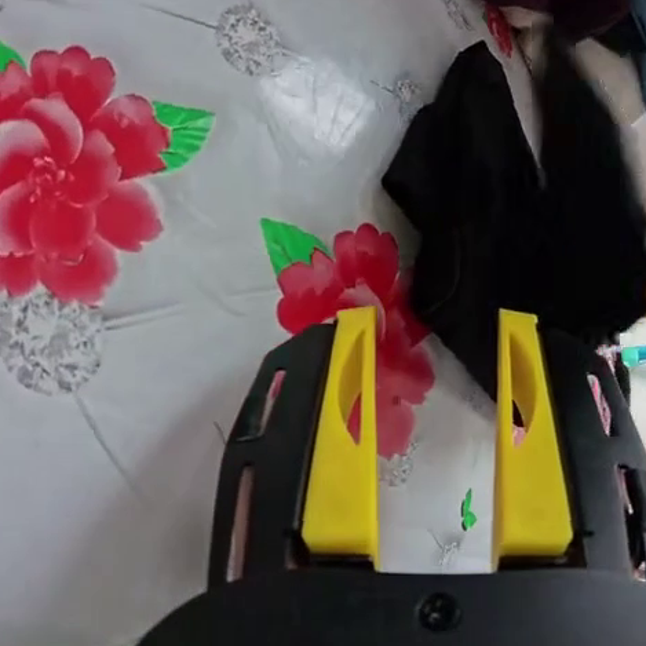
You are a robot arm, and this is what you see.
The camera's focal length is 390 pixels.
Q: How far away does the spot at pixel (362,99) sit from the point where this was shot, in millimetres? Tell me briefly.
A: Looks like 221 mm.
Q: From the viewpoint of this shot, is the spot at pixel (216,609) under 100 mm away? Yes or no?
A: yes
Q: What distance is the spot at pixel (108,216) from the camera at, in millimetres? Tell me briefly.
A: Around 135 mm.
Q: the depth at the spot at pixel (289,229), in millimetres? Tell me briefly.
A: That's 194 mm.
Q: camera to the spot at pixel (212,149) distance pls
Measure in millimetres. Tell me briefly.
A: Depth: 162 mm.
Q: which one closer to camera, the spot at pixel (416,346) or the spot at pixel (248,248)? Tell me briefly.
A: That would be the spot at pixel (248,248).
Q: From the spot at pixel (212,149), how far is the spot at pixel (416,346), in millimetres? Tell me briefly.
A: About 182 mm.
